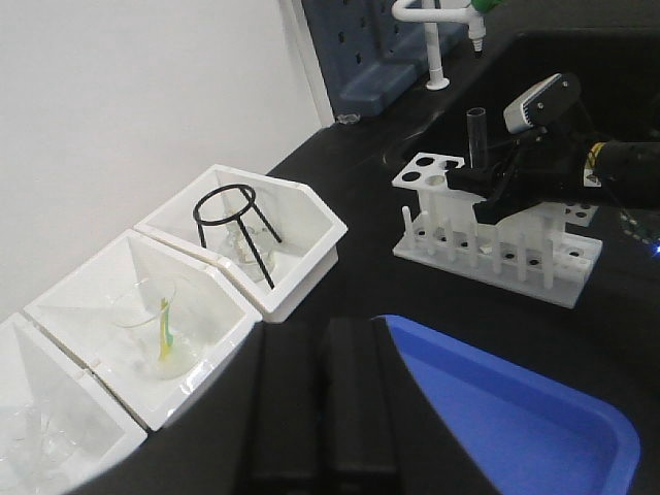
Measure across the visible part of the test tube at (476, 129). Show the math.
True span ≈ 6.3 cm
Endpoints: (476, 107), (478, 168)
Apparent span = √((478 - 476)² + (168 - 107)²) = 61 px
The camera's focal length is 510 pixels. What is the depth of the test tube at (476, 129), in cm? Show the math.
Depth = focal length · true span / apparent span = 510 · 6.3 / 61 = 52.7 cm
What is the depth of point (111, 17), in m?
0.654
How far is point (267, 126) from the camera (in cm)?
89.4
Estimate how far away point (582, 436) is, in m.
0.431
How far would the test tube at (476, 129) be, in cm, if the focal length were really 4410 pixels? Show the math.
Depth = focal length · true span / apparent span = 4410 · 6.3 / 61 = 455.5 cm
